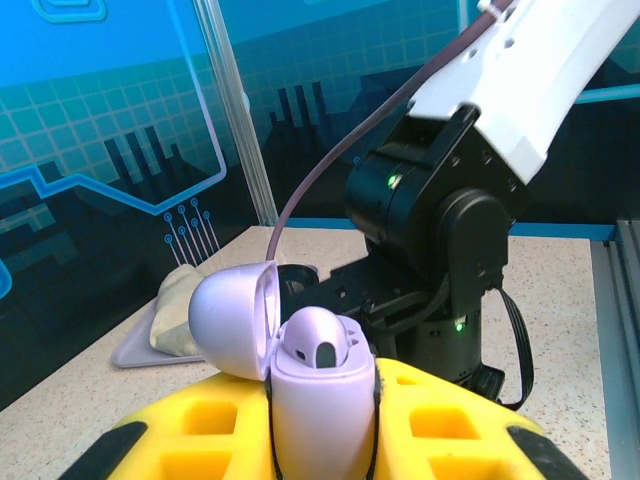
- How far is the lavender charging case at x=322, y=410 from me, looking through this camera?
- Approx. 0.070 meters.
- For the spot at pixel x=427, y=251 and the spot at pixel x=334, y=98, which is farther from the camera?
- The spot at pixel x=334, y=98.
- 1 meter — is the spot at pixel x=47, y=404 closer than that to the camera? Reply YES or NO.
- YES.
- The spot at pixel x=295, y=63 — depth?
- Approx. 0.790 meters.
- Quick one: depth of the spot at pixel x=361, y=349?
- Approx. 0.079 meters.
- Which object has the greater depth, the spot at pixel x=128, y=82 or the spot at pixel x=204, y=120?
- The spot at pixel x=204, y=120.
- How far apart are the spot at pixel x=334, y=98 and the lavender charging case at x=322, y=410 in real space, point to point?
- Approx. 0.784 meters.
